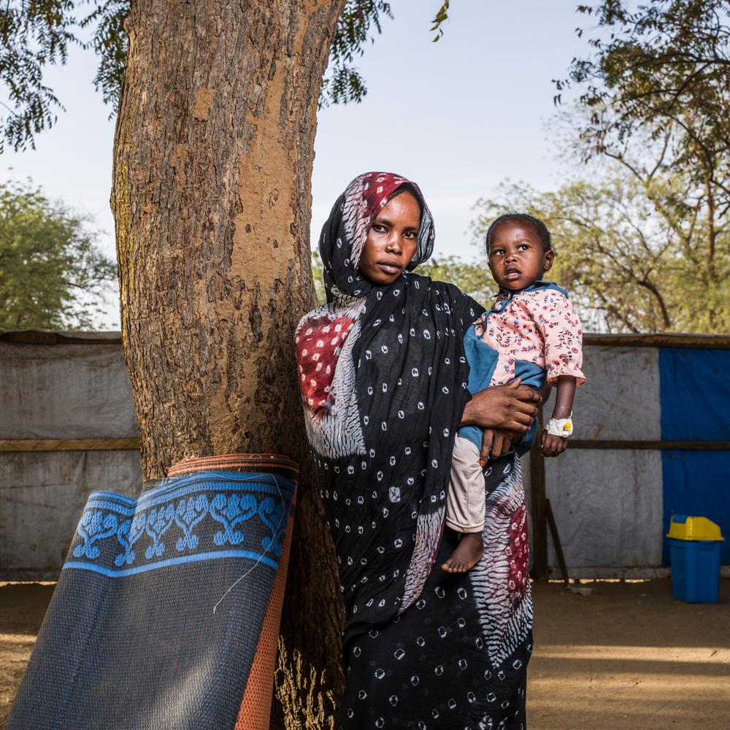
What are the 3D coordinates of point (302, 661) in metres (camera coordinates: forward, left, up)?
(2.64, 0.21, -0.98)

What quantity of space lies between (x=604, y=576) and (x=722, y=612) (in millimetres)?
1313

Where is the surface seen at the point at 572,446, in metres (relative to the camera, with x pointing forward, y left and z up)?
(7.36, -1.91, -0.75)

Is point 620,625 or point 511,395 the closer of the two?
point 511,395

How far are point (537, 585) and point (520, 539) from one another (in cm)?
549

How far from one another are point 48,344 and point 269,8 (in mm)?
5089

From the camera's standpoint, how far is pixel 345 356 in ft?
6.59

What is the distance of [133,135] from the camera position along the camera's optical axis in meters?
2.68

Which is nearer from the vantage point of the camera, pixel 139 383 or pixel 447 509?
pixel 447 509

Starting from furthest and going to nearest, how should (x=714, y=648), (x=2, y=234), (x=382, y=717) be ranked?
(x=2, y=234)
(x=714, y=648)
(x=382, y=717)

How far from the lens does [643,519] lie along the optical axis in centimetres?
743

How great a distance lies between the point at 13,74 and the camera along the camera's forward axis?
27.6 feet

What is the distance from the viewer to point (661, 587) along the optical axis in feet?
23.5

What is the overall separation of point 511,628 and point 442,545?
11.6 inches

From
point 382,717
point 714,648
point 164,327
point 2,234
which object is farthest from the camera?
point 2,234

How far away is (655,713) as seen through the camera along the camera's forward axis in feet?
12.9

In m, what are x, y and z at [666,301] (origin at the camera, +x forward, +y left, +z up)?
(25.11, -9.43, 1.98)

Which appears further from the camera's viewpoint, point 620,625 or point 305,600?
point 620,625

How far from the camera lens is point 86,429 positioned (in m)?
7.17

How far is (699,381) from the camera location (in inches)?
297

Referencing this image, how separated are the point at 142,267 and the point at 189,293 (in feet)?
0.65

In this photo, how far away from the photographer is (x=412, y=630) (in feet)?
6.58

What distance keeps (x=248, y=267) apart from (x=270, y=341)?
0.25 m
